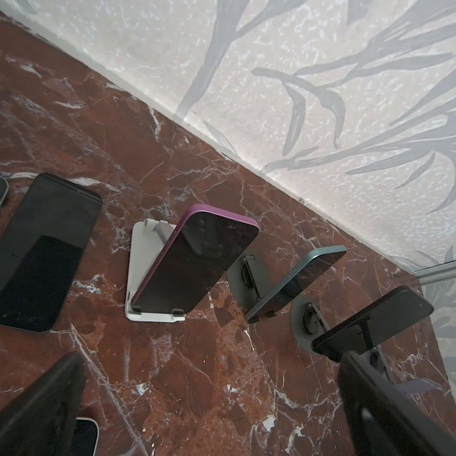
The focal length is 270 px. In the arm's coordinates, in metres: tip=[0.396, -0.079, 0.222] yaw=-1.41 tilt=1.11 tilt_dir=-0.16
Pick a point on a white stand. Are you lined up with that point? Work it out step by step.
White stand: pixel (150, 233)
Where the gripper would land if lowered vertically: (84, 386)
Error right in the picture ≈ 0.038 m
Error up in the picture ≈ 0.151 m
Picture right, in the arm's axes = (cos(yaw), sin(yaw)) = (cos(-1.41), sin(-1.41)) = (0.160, -0.987)
Picture up, in the arm's axes = (-sin(yaw), cos(yaw)) = (0.987, 0.160)
Move = error right × picture right + error up × picture up = 0.038 × (0.160, -0.987) + 0.151 × (0.987, 0.160) = (0.155, -0.013) m
New position = tip + move = (0.396, -0.079) + (0.155, -0.013) = (0.551, -0.092) m
Distance to move = √(0.155² + (-0.013)²) = 0.156 m
Lined up (within 0.02 m)? 0.156 ≥ 0.02, so no
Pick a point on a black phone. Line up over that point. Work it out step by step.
Black phone: pixel (18, 293)
Where the gripper would land if lowered vertically: (84, 386)
Error right in the picture ≈ -0.073 m
Error up in the picture ≈ 0.067 m
Picture right, in the arm's axes = (cos(yaw), sin(yaw)) = (cos(-1.41), sin(-1.41)) = (0.160, -0.987)
Picture up, in the arm's axes = (-sin(yaw), cos(yaw)) = (0.987, 0.160)
Move = error right × picture right + error up × picture up = -0.073 × (0.160, -0.987) + 0.067 × (0.987, 0.160) = (0.054, 0.083) m
New position = tip + move = (0.396, -0.079) + (0.054, 0.083) = (0.450, 0.004) m
Distance to move = √(0.054² + 0.083²) = 0.099 m
Lined up before moving (within 0.02 m)? 0.099 ≥ 0.02, so no
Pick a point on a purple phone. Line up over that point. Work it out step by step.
Purple phone: pixel (214, 233)
Where the gripper would land if lowered vertically: (84, 386)
Error right in the picture ≈ 0.051 m
Error up in the picture ≈ 0.099 m
Picture right, in the arm's axes = (cos(yaw), sin(yaw)) = (cos(-1.41), sin(-1.41)) = (0.160, -0.987)
Picture up, in the arm's axes = (-sin(yaw), cos(yaw)) = (0.987, 0.160)
Move = error right × picture right + error up × picture up = 0.051 × (0.160, -0.987) + 0.099 × (0.987, 0.160) = (0.106, -0.034) m
New position = tip + move = (0.396, -0.079) + (0.106, -0.034) = (0.502, -0.113) m
Distance to move = √(0.106² + (-0.034)²) = 0.111 m
Lined up before moving (within 0.02 m)? 0.111 ≥ 0.02, so no
